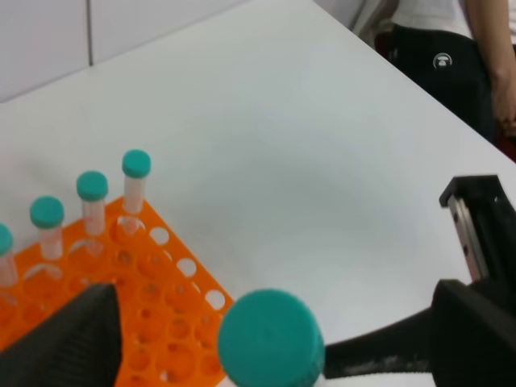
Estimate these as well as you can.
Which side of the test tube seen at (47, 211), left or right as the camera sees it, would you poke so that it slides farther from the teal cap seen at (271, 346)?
right
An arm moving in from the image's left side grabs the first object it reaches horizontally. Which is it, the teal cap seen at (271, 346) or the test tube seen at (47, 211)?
the test tube
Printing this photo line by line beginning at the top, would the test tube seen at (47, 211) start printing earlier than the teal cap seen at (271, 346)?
yes
